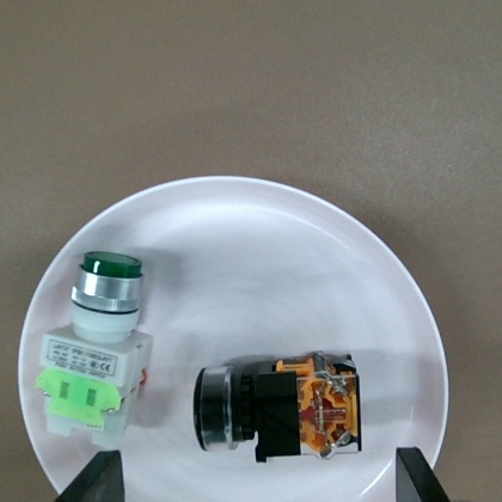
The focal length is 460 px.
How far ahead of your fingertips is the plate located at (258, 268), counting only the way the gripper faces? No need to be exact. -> 5 centimeters
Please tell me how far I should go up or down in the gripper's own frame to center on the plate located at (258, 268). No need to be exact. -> 6 centimeters up
